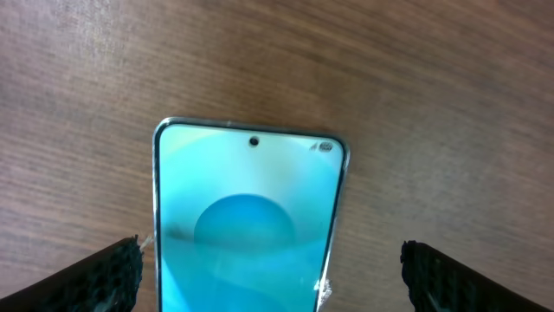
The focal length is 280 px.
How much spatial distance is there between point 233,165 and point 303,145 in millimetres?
27

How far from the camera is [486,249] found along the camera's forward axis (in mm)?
136

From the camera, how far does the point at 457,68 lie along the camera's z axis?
10.9 cm

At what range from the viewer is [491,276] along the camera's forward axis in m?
0.14

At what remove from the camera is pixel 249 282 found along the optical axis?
0.392 feet

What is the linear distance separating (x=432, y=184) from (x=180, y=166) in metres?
0.11

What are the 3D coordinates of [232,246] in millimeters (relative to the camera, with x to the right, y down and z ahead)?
(-18, 36, 114)

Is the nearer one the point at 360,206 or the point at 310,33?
the point at 310,33

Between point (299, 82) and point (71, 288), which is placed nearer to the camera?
point (71, 288)

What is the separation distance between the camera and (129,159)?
0.11 meters

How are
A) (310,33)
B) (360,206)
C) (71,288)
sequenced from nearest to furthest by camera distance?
1. (71,288)
2. (310,33)
3. (360,206)

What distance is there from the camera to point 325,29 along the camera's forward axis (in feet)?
0.33

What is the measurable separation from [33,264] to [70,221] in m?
0.03

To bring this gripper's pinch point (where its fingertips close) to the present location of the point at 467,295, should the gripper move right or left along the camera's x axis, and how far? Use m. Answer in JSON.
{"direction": "right", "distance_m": 0.048}

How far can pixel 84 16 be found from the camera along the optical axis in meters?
0.09

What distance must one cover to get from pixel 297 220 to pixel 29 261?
11.3cm

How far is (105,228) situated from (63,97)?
5.3cm

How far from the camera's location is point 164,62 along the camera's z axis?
9.9 cm

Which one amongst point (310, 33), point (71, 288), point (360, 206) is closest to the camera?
point (71, 288)

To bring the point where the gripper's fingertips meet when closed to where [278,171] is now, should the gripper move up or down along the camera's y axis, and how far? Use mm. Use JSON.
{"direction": "up", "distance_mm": 28}

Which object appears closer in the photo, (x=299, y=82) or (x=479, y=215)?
(x=299, y=82)

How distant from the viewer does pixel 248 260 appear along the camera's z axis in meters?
0.12

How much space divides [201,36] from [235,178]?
0.170ft

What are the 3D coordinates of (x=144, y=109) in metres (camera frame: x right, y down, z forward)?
(-0.049, -0.017, 0.103)

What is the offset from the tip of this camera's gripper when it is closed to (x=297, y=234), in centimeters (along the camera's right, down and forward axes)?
(0.9, -0.2, 1.9)

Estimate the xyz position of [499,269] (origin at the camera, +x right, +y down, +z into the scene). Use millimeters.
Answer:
(112, 57, 141)

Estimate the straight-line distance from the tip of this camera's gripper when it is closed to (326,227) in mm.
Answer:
30
